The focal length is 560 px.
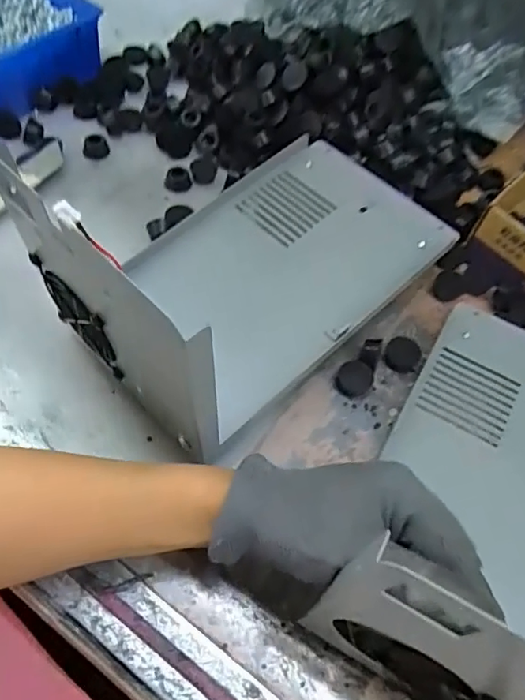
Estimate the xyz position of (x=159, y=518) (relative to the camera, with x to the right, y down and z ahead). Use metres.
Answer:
(-0.051, 0.084, 0.271)

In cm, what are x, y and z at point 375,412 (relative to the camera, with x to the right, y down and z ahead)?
(7.9, 4.6, 40.6)

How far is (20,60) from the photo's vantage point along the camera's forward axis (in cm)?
51.4

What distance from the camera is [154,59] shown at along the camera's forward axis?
1.971 feet

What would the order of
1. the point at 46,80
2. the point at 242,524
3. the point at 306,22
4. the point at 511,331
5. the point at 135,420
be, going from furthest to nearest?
the point at 306,22, the point at 46,80, the point at 511,331, the point at 135,420, the point at 242,524

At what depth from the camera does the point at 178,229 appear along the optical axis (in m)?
0.441

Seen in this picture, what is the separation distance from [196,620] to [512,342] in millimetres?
303

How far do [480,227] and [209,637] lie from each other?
0.361m

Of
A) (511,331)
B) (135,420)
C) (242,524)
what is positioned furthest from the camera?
(511,331)

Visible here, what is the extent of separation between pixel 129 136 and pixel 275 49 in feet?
0.555

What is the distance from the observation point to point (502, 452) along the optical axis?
38.8 centimetres

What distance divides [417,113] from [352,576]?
0.440m

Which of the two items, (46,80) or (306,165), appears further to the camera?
(46,80)

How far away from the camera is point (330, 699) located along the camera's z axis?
1.005 ft

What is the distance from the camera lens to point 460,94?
21.57 inches

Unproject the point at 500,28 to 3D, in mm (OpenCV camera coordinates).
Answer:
(213, -287, 543)

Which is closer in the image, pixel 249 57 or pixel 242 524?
pixel 242 524

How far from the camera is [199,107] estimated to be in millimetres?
529

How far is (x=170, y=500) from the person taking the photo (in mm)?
273

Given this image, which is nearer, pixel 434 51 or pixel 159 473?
pixel 159 473

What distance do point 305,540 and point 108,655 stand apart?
0.467 ft

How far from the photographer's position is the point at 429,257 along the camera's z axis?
440 millimetres

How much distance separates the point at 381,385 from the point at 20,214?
0.267 m
